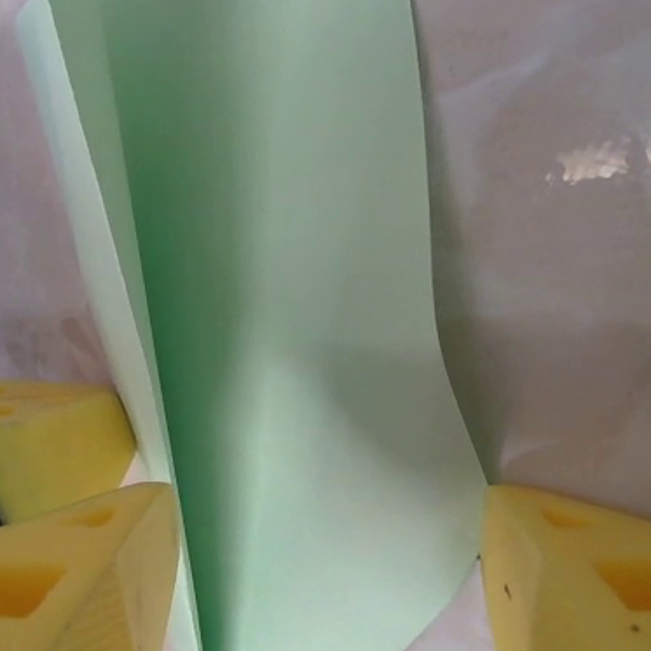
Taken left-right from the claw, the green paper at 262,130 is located 0.4 inches to the left.
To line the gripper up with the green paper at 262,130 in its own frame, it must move 1.7 inches up.
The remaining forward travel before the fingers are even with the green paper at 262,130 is 1.4 inches.
